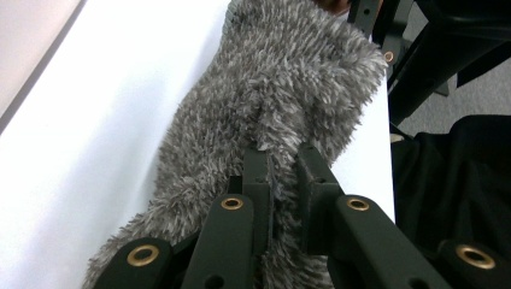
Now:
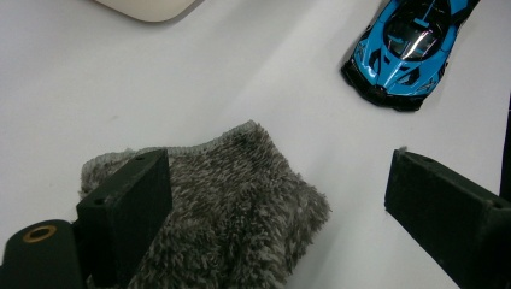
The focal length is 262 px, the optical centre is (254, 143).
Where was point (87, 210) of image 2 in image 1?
on the gripper
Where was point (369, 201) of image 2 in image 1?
out of view
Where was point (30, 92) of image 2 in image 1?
out of view
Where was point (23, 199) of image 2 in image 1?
out of view
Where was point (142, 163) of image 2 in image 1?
on the gripper
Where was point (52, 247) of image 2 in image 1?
on the gripper
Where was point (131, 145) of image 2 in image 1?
out of view
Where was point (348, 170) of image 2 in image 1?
out of view
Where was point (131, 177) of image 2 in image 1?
on the gripper
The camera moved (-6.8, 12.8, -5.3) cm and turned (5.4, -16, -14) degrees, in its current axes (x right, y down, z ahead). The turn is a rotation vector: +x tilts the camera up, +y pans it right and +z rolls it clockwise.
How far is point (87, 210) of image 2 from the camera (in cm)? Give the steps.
Same point in image 1: it moves with the camera, so can't triangulate
Depth by eye ≈ 6.1 cm
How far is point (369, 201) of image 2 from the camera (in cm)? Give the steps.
Same point in image 1: out of view, so can't triangulate
Depth by eye ≈ 16.8 cm
